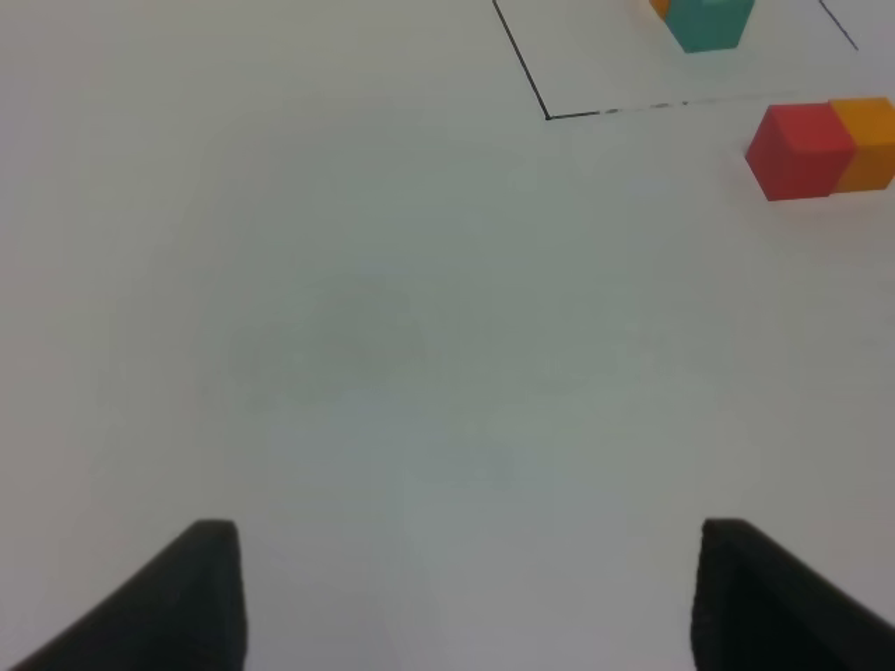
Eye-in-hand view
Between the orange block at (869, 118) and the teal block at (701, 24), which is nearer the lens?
the orange block
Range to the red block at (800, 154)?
~18.4 inches
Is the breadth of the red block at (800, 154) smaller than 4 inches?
yes
